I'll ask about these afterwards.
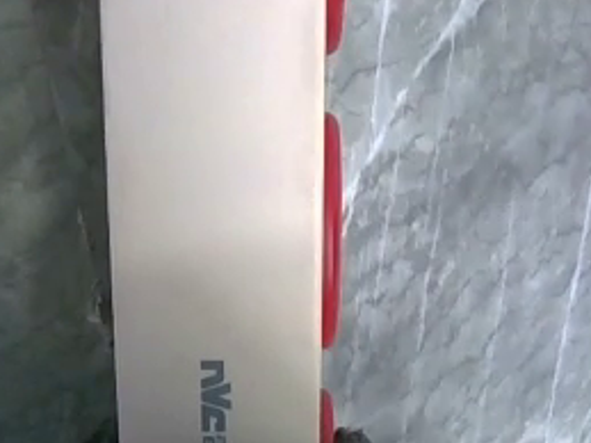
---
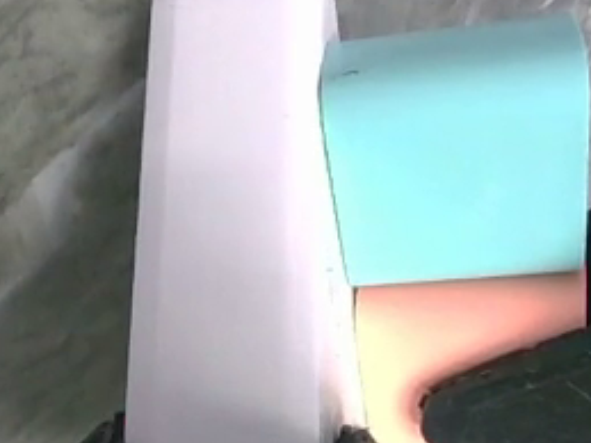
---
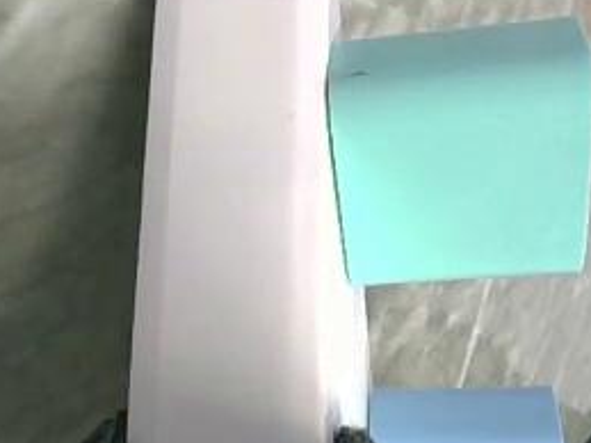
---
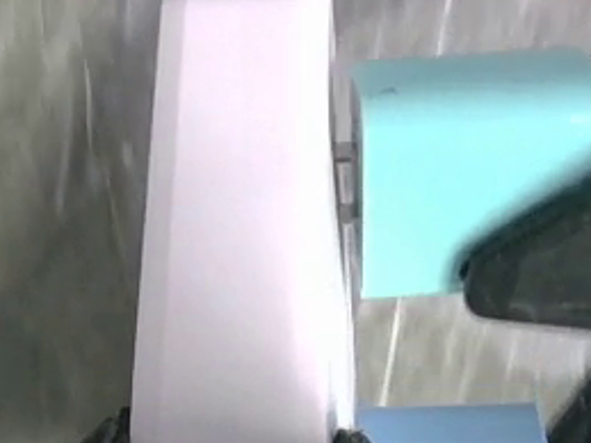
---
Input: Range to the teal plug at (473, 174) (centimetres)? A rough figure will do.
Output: 16 cm or so.
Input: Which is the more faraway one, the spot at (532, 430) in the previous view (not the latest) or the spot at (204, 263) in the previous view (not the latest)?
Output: Farther: the spot at (532, 430) in the previous view (not the latest)
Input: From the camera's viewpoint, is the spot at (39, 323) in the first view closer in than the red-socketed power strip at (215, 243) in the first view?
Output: Nope
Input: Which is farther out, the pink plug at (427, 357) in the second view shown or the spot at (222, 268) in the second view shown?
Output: The pink plug at (427, 357) in the second view shown lies farther out.
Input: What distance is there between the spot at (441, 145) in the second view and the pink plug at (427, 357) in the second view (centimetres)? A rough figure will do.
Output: Around 4 cm.
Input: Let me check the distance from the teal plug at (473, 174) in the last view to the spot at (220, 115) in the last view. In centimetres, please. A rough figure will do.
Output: About 4 cm apart.
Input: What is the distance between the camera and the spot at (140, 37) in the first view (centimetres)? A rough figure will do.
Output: Depth: 11 cm.
